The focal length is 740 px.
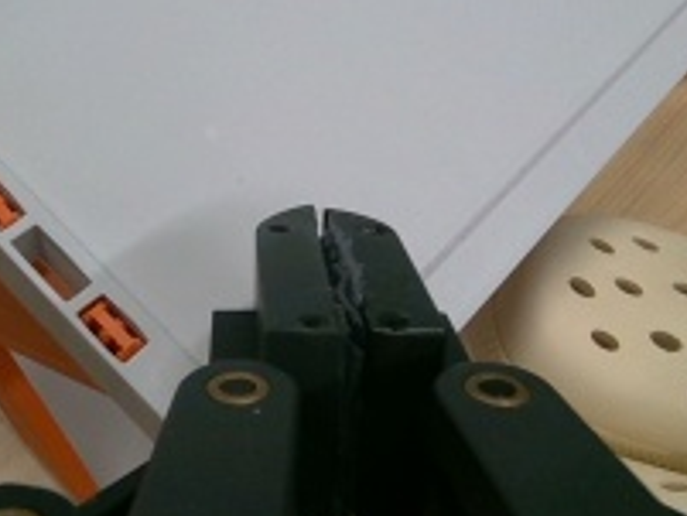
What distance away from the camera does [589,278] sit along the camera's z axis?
0.271 m

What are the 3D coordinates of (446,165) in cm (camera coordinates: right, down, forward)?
(1.7, -1.6, 13.0)

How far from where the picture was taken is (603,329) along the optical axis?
10.33 inches

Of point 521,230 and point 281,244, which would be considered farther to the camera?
point 521,230

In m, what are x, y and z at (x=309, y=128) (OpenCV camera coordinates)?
(-0.006, -0.022, 0.125)

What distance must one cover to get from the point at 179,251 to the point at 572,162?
0.074m

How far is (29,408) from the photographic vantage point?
209 millimetres

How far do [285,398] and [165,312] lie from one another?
3.1 cm

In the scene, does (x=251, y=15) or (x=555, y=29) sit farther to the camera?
(x=555, y=29)

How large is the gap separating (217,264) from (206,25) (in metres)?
0.053

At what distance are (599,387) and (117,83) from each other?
0.653ft

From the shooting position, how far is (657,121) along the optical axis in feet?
1.364

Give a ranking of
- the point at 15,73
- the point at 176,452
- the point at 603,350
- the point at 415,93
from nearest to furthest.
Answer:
the point at 176,452
the point at 15,73
the point at 415,93
the point at 603,350

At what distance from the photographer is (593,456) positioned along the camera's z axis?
6.8 centimetres

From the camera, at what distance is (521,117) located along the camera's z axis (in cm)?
13.9

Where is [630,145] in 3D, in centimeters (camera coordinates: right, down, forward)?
(14.5, -5.8, 40.1)

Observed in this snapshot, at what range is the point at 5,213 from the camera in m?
0.101

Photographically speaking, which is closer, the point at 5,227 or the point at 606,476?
the point at 606,476

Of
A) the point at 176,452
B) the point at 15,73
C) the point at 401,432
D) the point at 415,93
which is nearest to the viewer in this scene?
the point at 176,452

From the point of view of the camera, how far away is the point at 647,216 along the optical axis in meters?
0.382

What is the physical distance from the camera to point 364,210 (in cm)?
10.5

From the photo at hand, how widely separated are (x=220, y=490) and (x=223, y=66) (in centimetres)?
8.4

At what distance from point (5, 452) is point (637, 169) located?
12.73 inches
